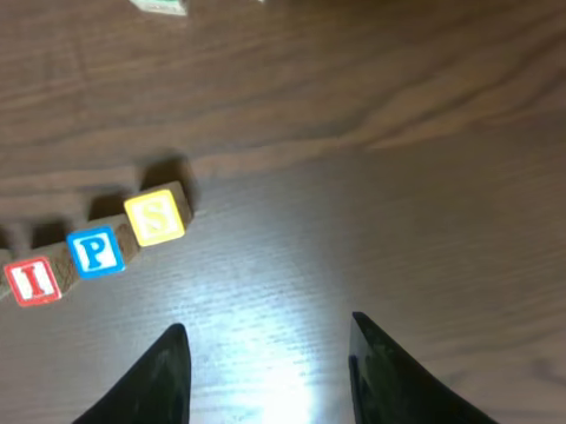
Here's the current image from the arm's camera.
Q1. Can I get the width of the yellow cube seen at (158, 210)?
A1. 3.7 cm

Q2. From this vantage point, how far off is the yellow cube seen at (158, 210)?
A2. 23.1 cm

